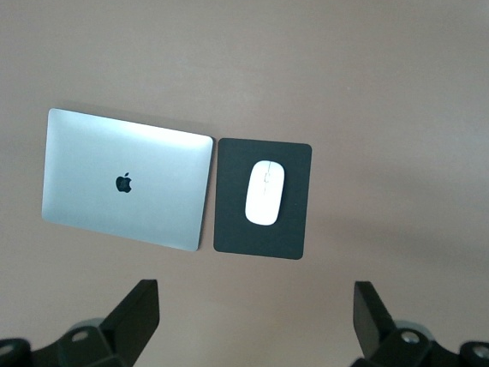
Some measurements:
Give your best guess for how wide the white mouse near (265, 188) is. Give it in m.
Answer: Just about 0.058 m.
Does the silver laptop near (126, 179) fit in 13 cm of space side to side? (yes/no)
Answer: No
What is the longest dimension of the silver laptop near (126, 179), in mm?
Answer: Somewhere around 303 mm.
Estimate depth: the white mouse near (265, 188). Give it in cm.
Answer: Somewhere near 56.4 cm.
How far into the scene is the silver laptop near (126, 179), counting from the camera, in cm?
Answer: That's 59.1 cm.
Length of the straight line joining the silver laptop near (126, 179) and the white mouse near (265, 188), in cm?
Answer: My estimate is 25.2 cm.
